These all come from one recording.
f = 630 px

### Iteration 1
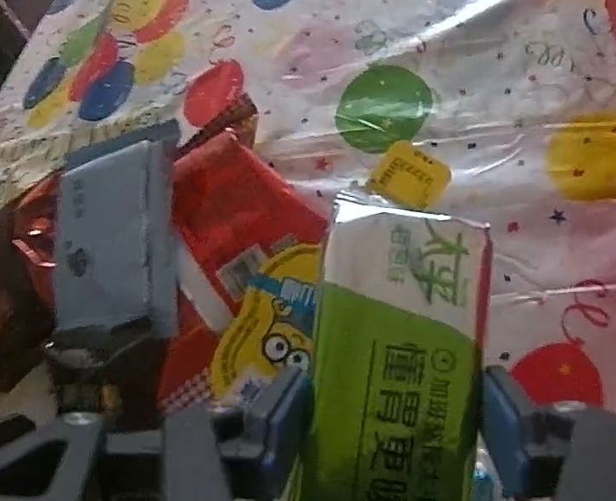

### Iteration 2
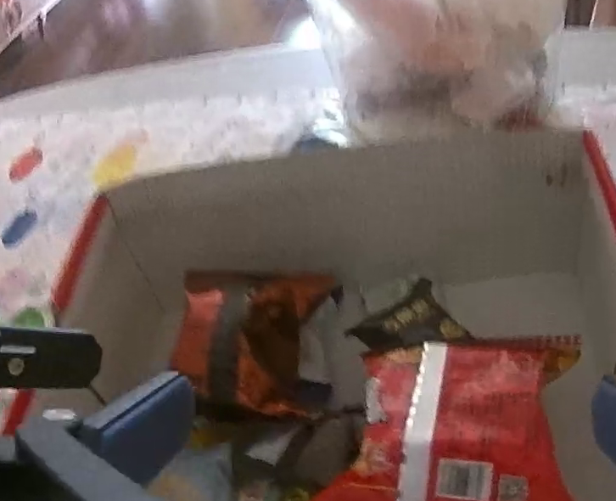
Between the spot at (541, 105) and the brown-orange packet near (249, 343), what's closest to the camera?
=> the brown-orange packet near (249, 343)
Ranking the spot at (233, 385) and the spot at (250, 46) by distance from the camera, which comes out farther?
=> the spot at (250, 46)
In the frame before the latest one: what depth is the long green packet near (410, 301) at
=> 0.127 m
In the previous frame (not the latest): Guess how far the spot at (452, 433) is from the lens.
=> 0.120 m
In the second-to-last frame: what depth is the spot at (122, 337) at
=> 0.225 m
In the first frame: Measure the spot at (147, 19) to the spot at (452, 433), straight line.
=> 0.377 m
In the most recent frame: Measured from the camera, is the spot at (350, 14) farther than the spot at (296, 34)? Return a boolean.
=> false
